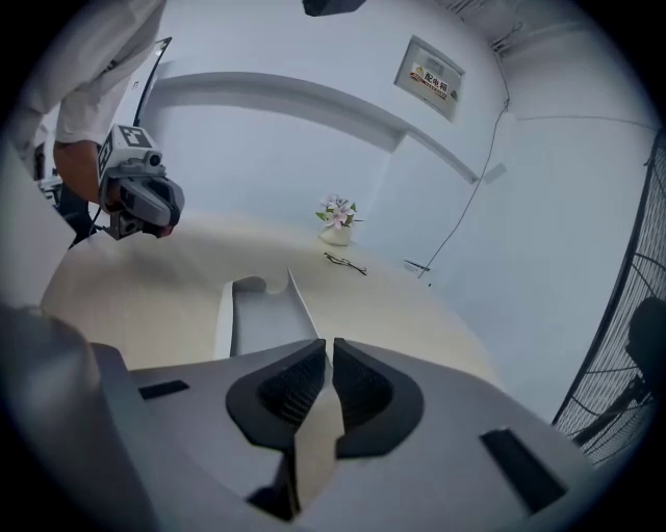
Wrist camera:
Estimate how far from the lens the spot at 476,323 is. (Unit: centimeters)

80.6

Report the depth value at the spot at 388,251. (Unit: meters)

1.062

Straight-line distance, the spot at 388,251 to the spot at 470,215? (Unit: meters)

0.760

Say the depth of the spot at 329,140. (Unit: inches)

31.9

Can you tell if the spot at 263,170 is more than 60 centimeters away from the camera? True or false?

true

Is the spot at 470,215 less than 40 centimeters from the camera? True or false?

false

